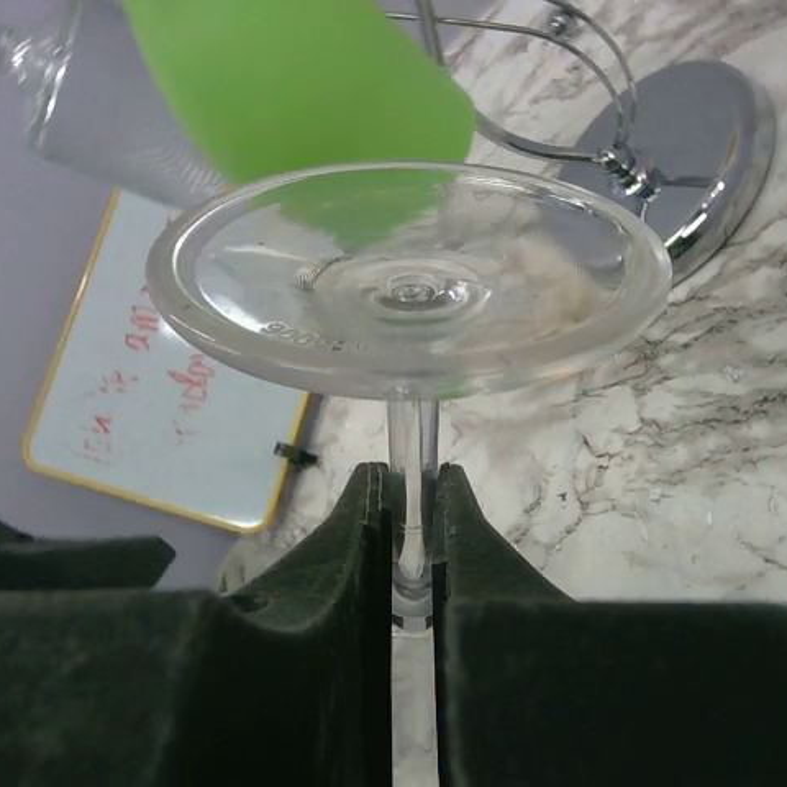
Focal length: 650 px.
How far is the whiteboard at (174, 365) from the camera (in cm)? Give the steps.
Actual span: about 27.9 cm
Endpoints: (66, 327), (306, 411)
Span in the image = sqrt((306 - 66)^2 + (411 - 327)^2) = 254 px
Distance = focal length * actual span / span in the image = 650 * 27.9 / 254 = 71.4 cm
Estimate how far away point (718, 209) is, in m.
0.321
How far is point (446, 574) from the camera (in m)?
0.084
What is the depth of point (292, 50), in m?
0.192
